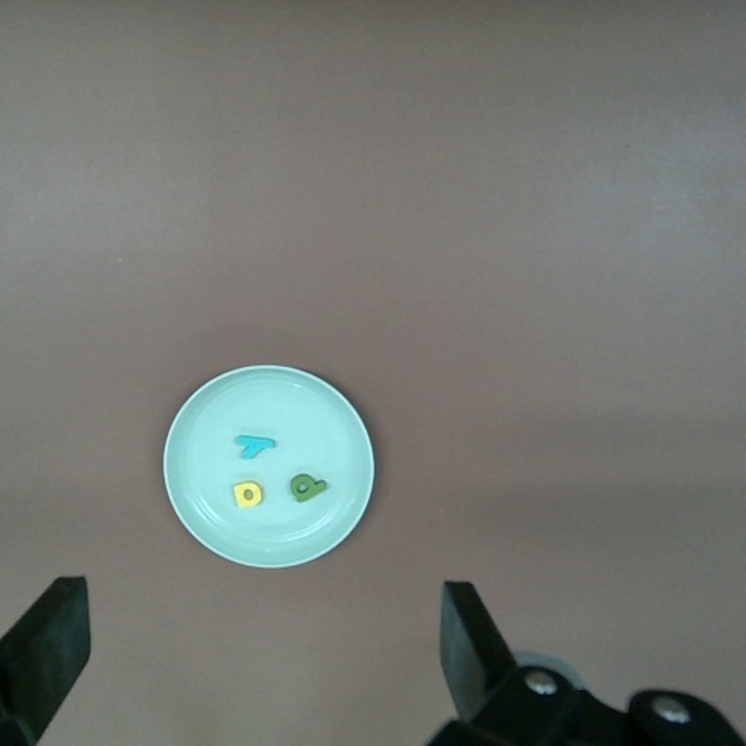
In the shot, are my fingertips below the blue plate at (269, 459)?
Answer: Yes.
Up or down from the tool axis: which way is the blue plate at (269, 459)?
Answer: To aim directly at the blue plate at (269, 459), the end effector must shift, in its own frame, down.
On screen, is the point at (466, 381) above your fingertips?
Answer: Yes.
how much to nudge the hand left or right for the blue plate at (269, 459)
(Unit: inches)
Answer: Compared with the fingertips, the blue plate at (269, 459) sits off to the side by 1.0 in left.
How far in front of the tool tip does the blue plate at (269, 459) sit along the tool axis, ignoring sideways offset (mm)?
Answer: Projected onto the approach axis, the distance from the fingertips to the blue plate at (269, 459) comes to 417 mm.
